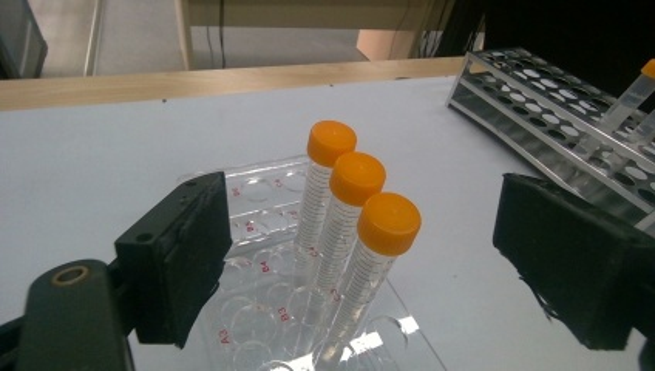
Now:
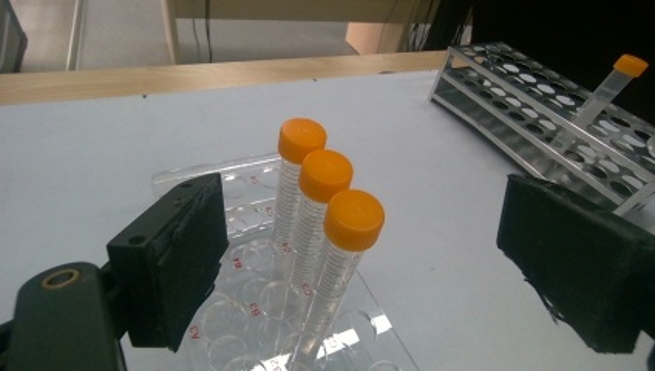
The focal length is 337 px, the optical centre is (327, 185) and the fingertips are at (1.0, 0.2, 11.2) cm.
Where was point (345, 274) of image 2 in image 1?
[376, 279]
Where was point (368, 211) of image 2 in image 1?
[405, 214]
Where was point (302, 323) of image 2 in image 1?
[326, 329]
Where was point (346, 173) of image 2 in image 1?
[379, 176]
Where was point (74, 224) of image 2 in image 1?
[95, 225]
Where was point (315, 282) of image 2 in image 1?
[344, 286]
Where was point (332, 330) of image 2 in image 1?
[360, 336]
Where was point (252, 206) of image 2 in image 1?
[277, 209]
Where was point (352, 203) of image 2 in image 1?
[388, 206]
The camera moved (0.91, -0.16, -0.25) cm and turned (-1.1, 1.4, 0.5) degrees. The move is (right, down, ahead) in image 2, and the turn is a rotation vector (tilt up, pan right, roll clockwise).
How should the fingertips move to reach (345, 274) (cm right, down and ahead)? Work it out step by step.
Match in image 1: (376, 279)
Lens distortion: small
Without the rotation = (376, 279) rotated by (1.1, -1.4, -0.5) degrees = (368, 271)
Parallax in x = 368 − 345 = 23 px
Pixels from centre = 368 − 327 = 41 px
Depth = (focal length × move right − pixels from centre × move ahead) ÷ parallax = (337 × 0.91 − 41 × (-0.25)) ÷ 23 = (306.67 − (-10.25)) ÷ 23 = 316.92 ÷ 23 = 13.8 cm
Right of the camera = (x − centre x) × depth ÷ focal length = (345 − 327) × 13.8 ÷ 337 = 0.7 cm
Down from the camera = (y − centre y) × depth ÷ focal length = (274 − 185) × 13.8 ÷ 337 = 3.6 cm
From the fingertips = (right, down, depth) − fingertips = (0.7, 3.6, 13.8) − (1.0, 0.2, 11.2) = (-0.3, 3.4, 2.6) cm
Would the fingertips close on that exact spot? no
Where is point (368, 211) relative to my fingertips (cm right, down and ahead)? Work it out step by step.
Match in image 1: (405, 214)
Lens distortion: small
Without the rotation = (405, 214) rotated by (1.1, -1.4, -0.5) degrees = (396, 207)
Parallax in x = 396 − 368 = 28 px
Pixels from centre = 396 − 327 = 69 px
Depth = (focal length × move right − pixels from centre × move ahead) ÷ parallax = (337 × 0.91 − 69 × (-0.25)) ÷ 28 = (306.67 − (-17.25)) ÷ 28 = 323.92 ÷ 28 = 11.6 cm
Right of the camera = (x − centre x) × depth ÷ focal length = (368 − 327) × 11.6 ÷ 337 = 1.4 cm
Down from the camera = (y − centre y) × depth ÷ focal length = (211 − 185) × 11.6 ÷ 337 = 0.9 cm
From the fingertips = (right, down, depth) − fingertips = (1.4, 0.9, 11.6) − (1.0, 0.2, 11.2) = (0.4, 0.7, 0.4) cm
Would the fingertips close on that exact spot? yes
